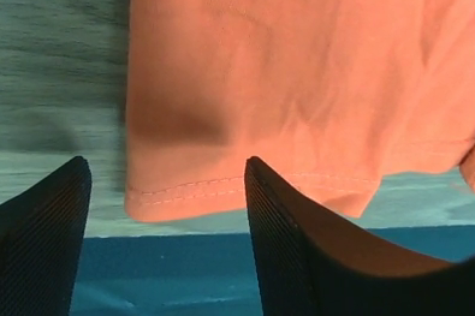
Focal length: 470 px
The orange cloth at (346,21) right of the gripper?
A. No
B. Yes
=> B
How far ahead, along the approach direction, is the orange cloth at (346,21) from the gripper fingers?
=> 0.023 m.
